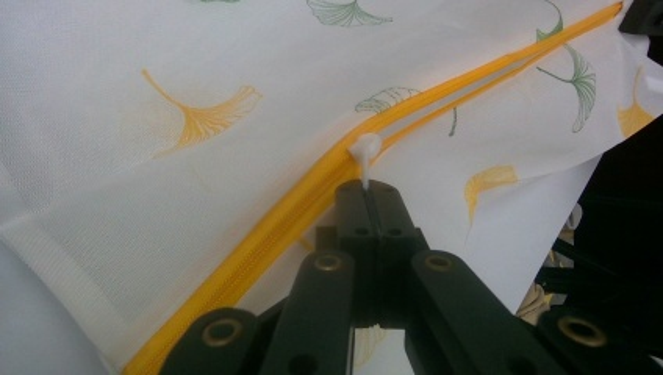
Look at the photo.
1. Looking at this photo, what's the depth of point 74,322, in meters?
0.121
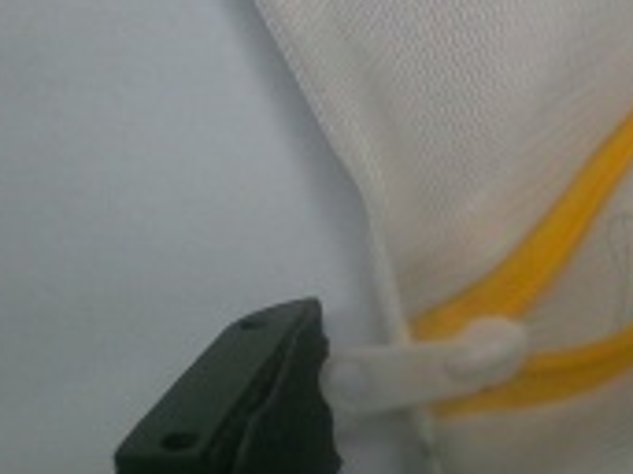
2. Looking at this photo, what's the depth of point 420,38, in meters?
0.102
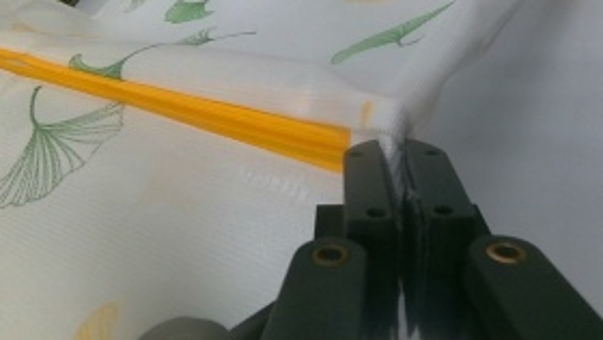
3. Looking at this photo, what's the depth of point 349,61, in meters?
0.266
